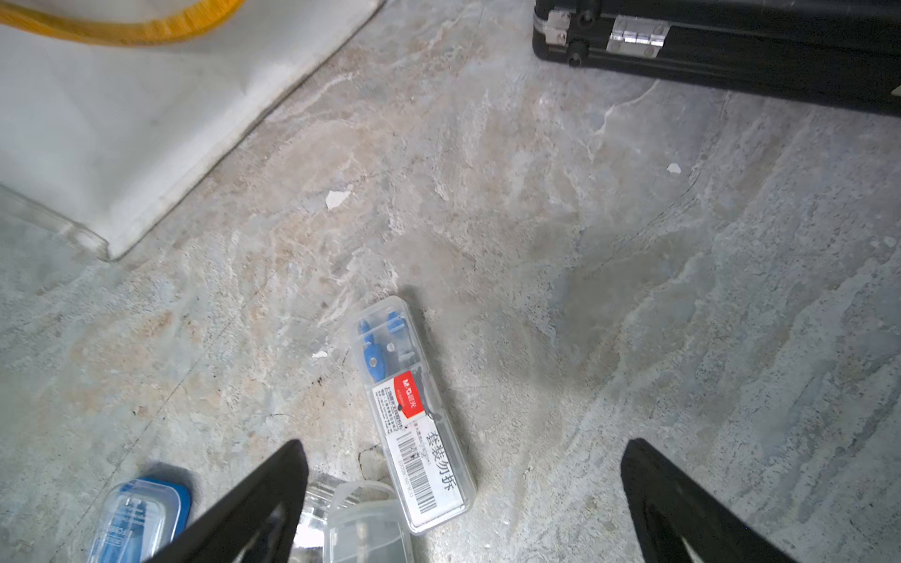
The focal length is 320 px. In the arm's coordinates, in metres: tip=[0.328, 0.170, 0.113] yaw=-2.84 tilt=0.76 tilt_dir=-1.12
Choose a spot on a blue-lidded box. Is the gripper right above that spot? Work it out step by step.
Blue-lidded box: pixel (145, 505)
Where the gripper would land: (483, 416)
Offset right in the image ~ -0.212 m
Offset up in the image ~ -0.052 m
Image right, in the arm's axes = (cos(yaw), sin(yaw)) = (cos(-2.84), sin(-2.84)) = (-0.955, -0.297)
Image up, in the arm's axes = (-sin(yaw), cos(yaw)) = (0.297, -0.955)
Move = offset right * image right + offset up * image up = -0.212 * (-0.955, -0.297) + (-0.052) * (0.297, -0.955) = (0.187, 0.113) m
Target = tip + move = (0.328, 0.170) + (0.187, 0.113) = (0.515, 0.283) m
Distance to move = sqrt(0.187**2 + 0.113**2) = 0.218 m
Lined up (within 0.02 m)? 0.218 >= 0.02, so no
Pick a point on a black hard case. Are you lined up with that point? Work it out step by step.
Black hard case: pixel (805, 49)
Where the gripper would land: (483, 416)
Offset right in the image ~ 0.188 m
Offset up in the image ~ 0.190 m
Image right, in the arm's axes = (cos(yaw), sin(yaw)) = (cos(-2.84), sin(-2.84)) = (-0.955, -0.297)
Image up, in the arm's axes = (-sin(yaw), cos(yaw)) = (0.297, -0.955)
Move = offset right * image right + offset up * image up = 0.188 * (-0.955, -0.297) + 0.190 * (0.297, -0.955) = (-0.123, -0.237) m
Target = tip + move = (0.328, 0.170) + (-0.123, -0.237) = (0.205, -0.067) m
Distance to move = sqrt((-0.123)**2 + (-0.237)**2) = 0.267 m
Lined up (within 0.02 m)? 0.267 >= 0.02, so no
